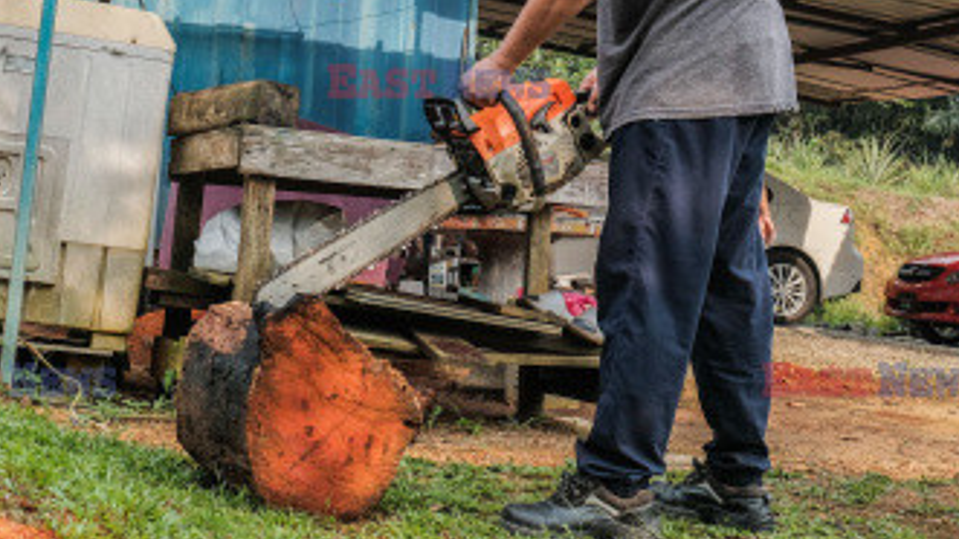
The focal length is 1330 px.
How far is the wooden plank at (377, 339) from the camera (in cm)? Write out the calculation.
Endpoints: (350, 335), (418, 347)
True size ≈ 30.9 cm
Apparent size = √((418 − 350)² + (347 − 335)²) = 69 px
Distance = focal length × true size ÷ apparent size = 1330 × 30.9 ÷ 69 = 595.6 cm
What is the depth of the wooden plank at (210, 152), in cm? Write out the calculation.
Endpoints: (170, 158), (239, 147)
True size ≈ 31.7 cm
Apparent size = √((239 − 170)² + (158 − 147)²) = 70 px
Distance = focal length × true size ÷ apparent size = 1330 × 31.7 ÷ 70 = 602.3 cm
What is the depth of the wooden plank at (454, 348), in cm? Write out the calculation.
Endpoints: (418, 347), (486, 360)
True size ≈ 30.9 cm
Apparent size = √((486 − 418)² + (360 − 347)²) = 69 px
Distance = focal length × true size ÷ apparent size = 1330 × 30.9 ÷ 69 = 595.6 cm
